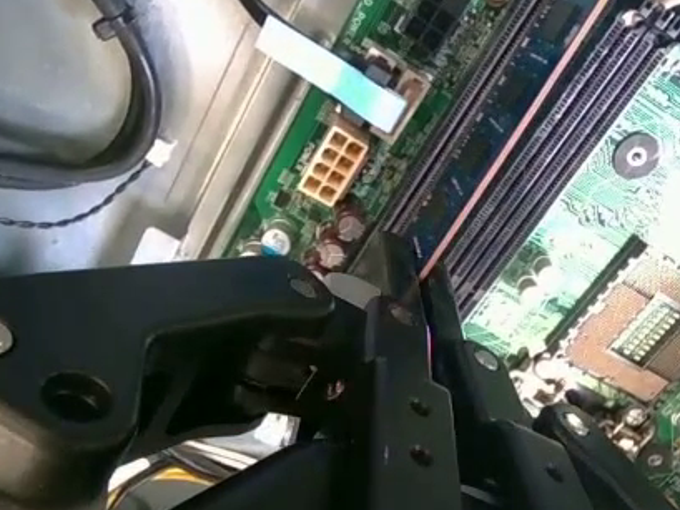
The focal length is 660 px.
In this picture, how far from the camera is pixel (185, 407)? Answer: 98 mm
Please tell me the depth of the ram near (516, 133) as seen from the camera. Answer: 157 mm
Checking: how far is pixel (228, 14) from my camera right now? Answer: 173 mm
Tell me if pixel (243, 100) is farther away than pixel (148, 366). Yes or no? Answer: yes
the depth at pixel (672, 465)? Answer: 207 mm
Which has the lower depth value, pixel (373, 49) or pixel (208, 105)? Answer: pixel (373, 49)
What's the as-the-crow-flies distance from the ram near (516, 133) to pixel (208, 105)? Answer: 82 mm
